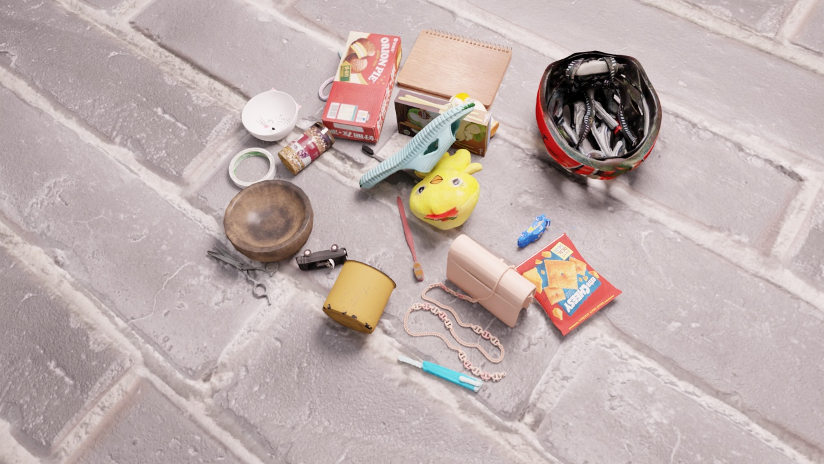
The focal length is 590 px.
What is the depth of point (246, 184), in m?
1.19
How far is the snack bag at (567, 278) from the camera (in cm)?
102.6
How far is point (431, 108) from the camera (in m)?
1.15
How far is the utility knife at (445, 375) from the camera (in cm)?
98.5
